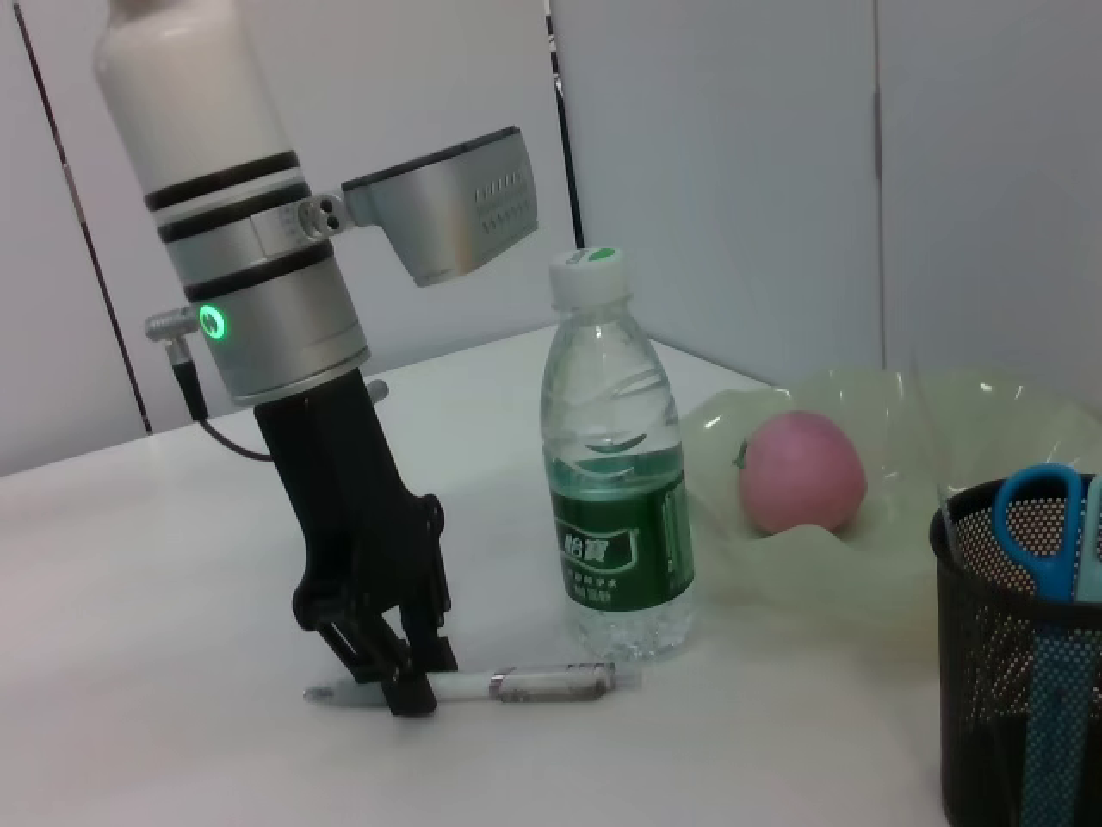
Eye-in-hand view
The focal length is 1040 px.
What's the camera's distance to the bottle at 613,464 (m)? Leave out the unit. 0.434
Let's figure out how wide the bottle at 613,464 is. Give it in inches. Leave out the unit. 2.3
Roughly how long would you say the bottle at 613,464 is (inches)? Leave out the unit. 7.3
